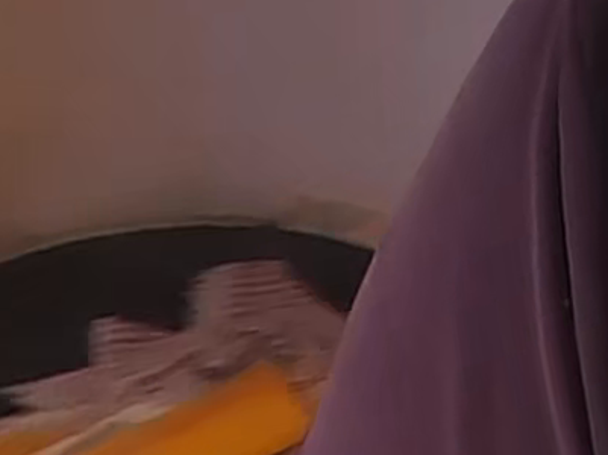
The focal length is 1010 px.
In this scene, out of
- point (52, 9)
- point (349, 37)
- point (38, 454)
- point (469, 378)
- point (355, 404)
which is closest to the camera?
point (469, 378)

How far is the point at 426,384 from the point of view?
8.36 inches

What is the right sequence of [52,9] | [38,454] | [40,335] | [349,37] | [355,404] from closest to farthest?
[355,404]
[52,9]
[349,37]
[38,454]
[40,335]

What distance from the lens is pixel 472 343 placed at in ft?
0.67

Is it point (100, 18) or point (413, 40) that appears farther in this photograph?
point (413, 40)

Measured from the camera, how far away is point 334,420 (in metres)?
0.25

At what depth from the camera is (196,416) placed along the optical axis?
0.80m

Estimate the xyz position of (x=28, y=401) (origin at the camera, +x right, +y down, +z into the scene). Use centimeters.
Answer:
(-23.6, 14.9, 87.0)

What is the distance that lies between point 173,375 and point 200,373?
2.7cm

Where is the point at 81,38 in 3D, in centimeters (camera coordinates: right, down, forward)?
(-10.4, -8.8, 47.6)

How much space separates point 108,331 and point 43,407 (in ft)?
0.31

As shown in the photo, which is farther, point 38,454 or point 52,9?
point 38,454

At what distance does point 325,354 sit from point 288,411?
0.08m

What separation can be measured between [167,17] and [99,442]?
0.44 metres

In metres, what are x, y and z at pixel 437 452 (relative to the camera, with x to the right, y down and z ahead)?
(0.028, 0.046, 0.206)

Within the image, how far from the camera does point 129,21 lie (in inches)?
18.00

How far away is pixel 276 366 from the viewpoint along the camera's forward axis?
847 millimetres

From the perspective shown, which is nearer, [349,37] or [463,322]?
[463,322]

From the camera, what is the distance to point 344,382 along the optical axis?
24.4cm

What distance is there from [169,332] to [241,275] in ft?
0.28

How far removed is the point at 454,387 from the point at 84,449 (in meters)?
0.64

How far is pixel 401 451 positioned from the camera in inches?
8.56

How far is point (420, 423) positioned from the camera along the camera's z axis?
8.38 inches
